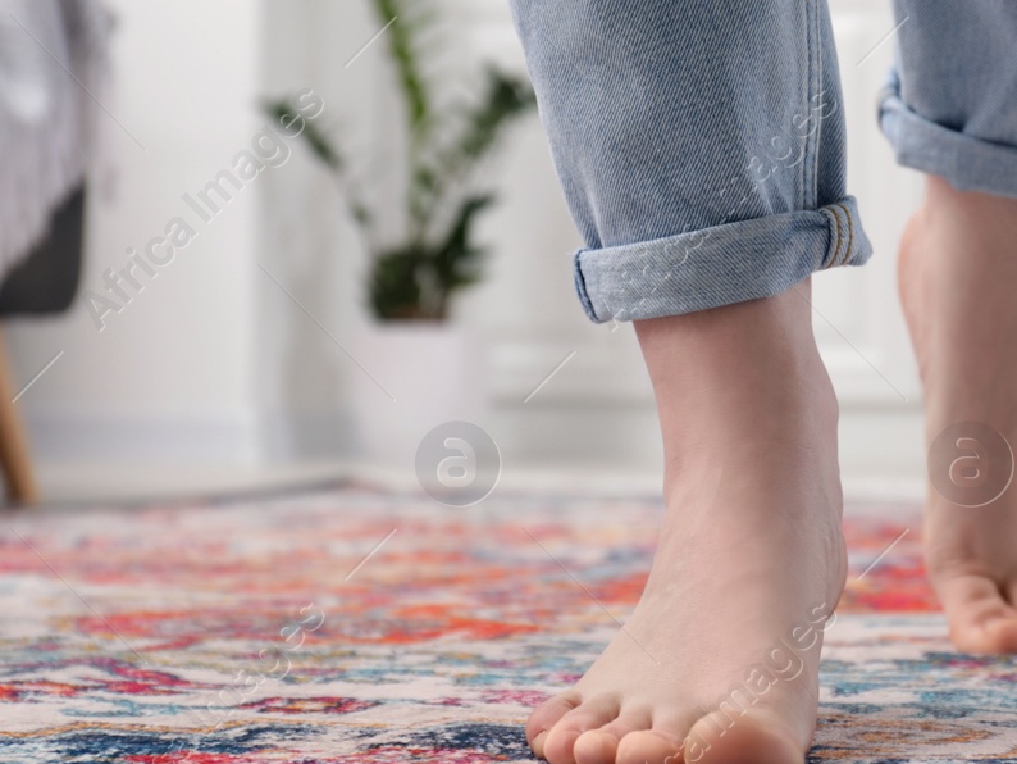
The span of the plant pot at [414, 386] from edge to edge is 0.15 m.
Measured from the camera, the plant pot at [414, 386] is 2.87 m away.
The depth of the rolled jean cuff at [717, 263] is 1.16 m.
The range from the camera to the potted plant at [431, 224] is 3.08 m.
